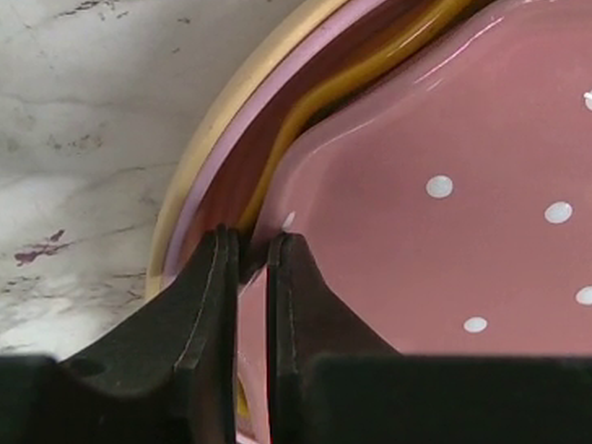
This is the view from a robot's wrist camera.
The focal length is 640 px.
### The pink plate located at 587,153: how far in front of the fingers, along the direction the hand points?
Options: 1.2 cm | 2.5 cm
2.5 cm

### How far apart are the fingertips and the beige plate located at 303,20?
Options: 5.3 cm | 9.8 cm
5.3 cm

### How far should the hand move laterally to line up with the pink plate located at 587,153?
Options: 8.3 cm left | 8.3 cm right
8.3 cm right

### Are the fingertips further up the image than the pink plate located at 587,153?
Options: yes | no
no

